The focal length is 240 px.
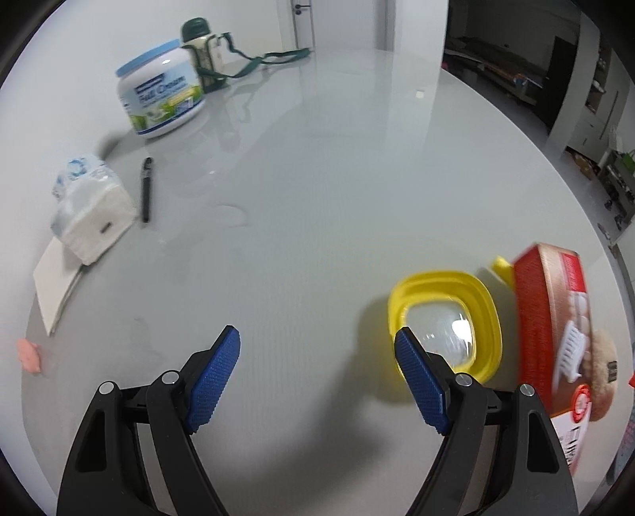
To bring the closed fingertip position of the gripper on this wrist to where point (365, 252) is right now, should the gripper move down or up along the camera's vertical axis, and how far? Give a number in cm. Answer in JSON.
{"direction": "up", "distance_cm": 4.4}

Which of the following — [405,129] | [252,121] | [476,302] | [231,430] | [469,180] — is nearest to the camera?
[231,430]

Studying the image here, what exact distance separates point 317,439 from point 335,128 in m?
0.301

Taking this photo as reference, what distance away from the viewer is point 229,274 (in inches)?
6.56

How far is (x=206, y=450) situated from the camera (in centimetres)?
10.6

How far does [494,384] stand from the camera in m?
0.113

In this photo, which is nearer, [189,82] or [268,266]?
[268,266]

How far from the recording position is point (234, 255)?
17.4cm

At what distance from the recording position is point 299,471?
10.1cm

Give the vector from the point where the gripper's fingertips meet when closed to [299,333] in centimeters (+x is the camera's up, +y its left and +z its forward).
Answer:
(-0.6, 1.1, 1.3)

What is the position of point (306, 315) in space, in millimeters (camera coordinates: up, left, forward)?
(-31, 7, 149)

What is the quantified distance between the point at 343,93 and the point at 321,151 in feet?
0.621

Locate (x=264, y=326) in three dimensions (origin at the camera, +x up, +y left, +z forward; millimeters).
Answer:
(-38, 33, 146)

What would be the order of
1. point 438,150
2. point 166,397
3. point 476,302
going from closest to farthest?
point 166,397, point 476,302, point 438,150

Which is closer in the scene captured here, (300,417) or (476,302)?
(300,417)

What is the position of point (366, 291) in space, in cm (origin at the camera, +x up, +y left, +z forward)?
(-1.7, -3.2, 15.4)

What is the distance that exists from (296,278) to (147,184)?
22.1 centimetres

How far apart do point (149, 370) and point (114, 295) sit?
3.44 inches

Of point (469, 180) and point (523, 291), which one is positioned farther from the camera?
point (469, 180)

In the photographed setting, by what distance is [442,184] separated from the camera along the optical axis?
20.1cm

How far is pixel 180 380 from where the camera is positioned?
0.227 ft

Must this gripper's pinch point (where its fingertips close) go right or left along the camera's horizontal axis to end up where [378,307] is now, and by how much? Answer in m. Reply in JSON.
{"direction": "right", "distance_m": 0.038}

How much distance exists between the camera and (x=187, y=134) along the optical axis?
0.294 m

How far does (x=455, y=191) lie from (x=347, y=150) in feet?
0.384

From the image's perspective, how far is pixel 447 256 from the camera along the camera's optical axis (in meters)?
0.163

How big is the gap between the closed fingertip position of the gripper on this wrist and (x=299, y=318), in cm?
2.1

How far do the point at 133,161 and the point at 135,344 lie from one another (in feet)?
1.018
